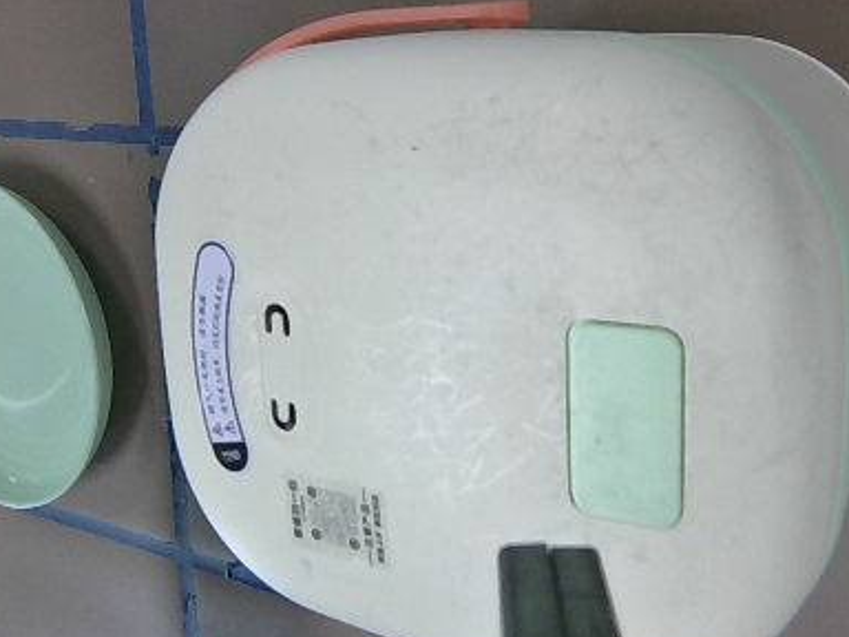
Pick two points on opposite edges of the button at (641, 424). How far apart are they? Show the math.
Physical span: about 2.5 cm
Opposite edges: (569, 424), (682, 424)
Span in pixels = 682 - 569 = 113 px
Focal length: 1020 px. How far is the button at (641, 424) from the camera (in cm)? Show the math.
Distance from the camera = focal length * physical span / span in pixels = 1020 * 2.5 / 113 = 22.6 cm
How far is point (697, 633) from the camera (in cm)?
22.9
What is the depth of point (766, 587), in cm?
22.3
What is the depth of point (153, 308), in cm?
55.2
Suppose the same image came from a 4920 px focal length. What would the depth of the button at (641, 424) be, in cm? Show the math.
Distance from the camera = focal length * physical span / span in pixels = 4920 * 2.5 / 113 = 108.8 cm
